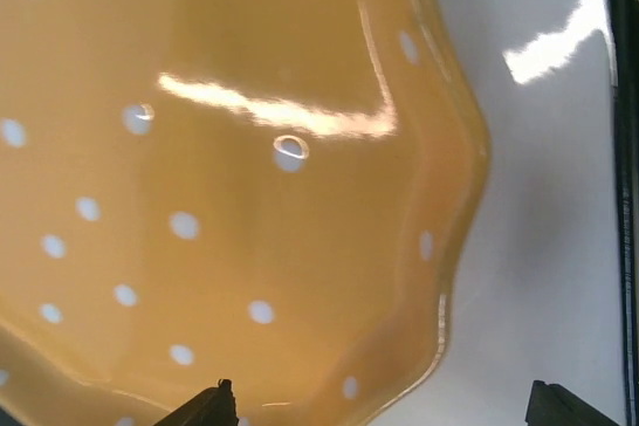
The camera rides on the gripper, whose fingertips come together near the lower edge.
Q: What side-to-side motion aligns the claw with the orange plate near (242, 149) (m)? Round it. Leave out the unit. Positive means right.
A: -0.04
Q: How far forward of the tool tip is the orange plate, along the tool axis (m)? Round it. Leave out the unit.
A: 0.05
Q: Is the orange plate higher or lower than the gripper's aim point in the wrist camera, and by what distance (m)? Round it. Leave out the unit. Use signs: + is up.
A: 0.04
